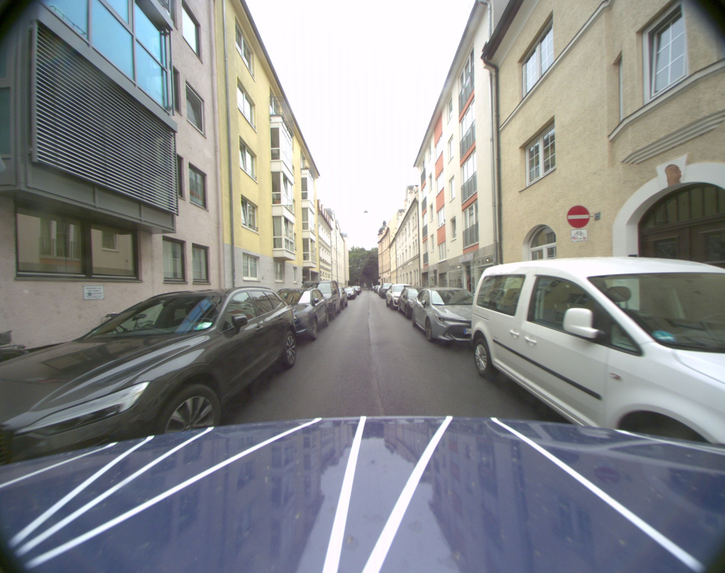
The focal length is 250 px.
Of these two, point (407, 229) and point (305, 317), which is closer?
point (305, 317)

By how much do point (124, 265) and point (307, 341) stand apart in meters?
5.12

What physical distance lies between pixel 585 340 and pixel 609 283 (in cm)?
78

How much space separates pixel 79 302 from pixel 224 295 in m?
5.05

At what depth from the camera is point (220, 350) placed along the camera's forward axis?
117 inches

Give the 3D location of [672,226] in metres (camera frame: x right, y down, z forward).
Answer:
(7.01, -1.43, 5.79)

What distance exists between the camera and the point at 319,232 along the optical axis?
2987 cm

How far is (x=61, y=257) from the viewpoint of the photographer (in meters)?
5.16

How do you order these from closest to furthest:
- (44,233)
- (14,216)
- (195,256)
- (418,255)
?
(14,216)
(44,233)
(195,256)
(418,255)

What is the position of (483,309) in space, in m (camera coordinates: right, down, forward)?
(2.02, 0.34, 4.31)

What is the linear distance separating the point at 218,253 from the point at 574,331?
1074 centimetres

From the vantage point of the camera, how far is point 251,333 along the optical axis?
375 cm

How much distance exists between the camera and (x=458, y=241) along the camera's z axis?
53.5 ft

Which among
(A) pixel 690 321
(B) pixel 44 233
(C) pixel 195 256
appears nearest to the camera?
(A) pixel 690 321

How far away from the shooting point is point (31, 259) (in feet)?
15.4

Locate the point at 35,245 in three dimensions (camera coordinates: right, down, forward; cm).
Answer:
(-618, -82, 479)

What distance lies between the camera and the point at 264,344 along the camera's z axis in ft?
12.9

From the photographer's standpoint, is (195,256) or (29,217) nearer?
(29,217)

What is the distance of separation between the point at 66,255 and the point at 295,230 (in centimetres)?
1557

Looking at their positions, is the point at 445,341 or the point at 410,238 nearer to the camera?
the point at 445,341

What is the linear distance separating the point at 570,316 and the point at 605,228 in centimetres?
560

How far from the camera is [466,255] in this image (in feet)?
49.1

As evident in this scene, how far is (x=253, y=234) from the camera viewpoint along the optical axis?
12.8 metres
